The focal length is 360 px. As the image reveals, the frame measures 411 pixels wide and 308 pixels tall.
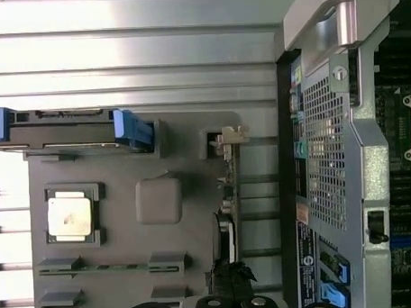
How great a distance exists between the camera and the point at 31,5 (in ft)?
1.237

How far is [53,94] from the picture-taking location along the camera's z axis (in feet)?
1.235

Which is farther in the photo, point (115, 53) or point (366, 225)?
point (115, 53)

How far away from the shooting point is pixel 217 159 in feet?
1.219

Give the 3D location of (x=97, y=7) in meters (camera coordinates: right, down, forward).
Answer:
(-0.113, -0.153, 0.376)

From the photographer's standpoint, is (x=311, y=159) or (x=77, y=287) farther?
(x=77, y=287)

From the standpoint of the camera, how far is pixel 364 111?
222 mm

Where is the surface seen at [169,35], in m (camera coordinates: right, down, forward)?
(-0.037, -0.124, 0.376)

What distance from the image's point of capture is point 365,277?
0.206 meters

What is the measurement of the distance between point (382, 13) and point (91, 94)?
28.0 cm

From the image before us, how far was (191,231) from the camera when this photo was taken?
37.1cm

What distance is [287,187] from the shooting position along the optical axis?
35.7cm

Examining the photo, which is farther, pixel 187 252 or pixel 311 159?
pixel 187 252

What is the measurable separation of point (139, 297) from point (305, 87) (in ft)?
0.880

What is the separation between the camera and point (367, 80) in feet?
0.729

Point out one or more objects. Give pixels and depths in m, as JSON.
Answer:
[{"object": "gpu", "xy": [229, 209], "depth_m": 0.301}]

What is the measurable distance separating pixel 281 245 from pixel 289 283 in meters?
0.040
